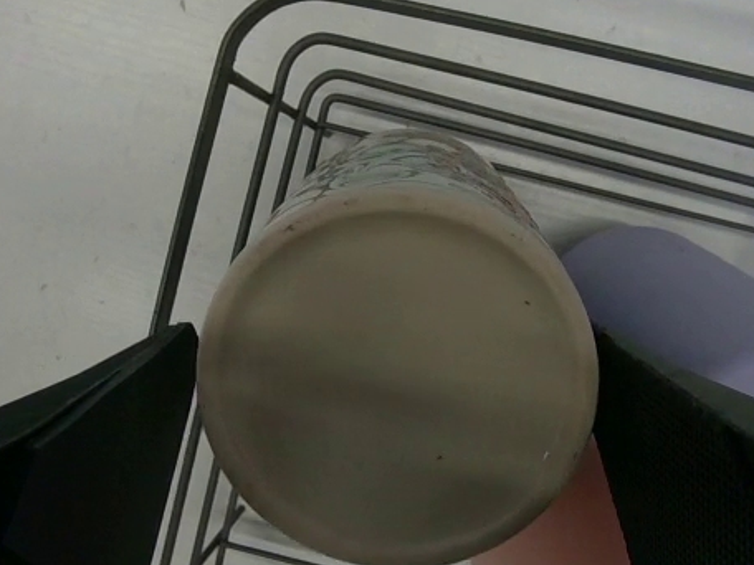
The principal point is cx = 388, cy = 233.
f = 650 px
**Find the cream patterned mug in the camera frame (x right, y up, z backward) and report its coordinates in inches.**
[0.1, -1.1, -4.7]

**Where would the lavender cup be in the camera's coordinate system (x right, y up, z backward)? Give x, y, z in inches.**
[3.3, -0.9, -6.4]

